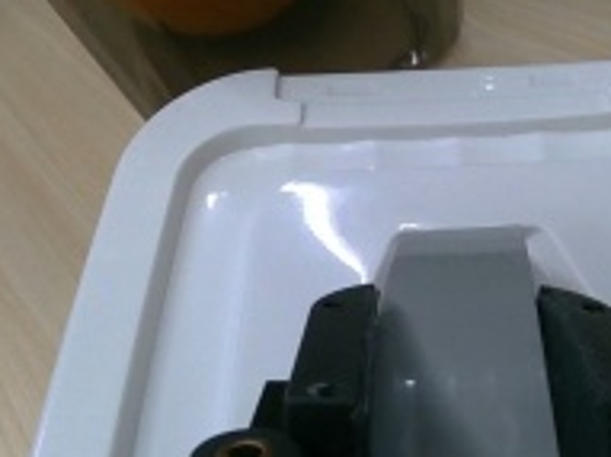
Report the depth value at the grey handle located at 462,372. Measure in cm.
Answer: 8.3 cm
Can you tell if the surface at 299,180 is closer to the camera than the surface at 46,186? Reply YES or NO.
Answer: YES
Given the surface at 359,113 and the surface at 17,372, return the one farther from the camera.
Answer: the surface at 17,372
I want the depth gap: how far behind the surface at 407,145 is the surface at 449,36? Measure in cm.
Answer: 8.8 cm
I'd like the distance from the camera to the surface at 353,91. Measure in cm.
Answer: 18.8 cm
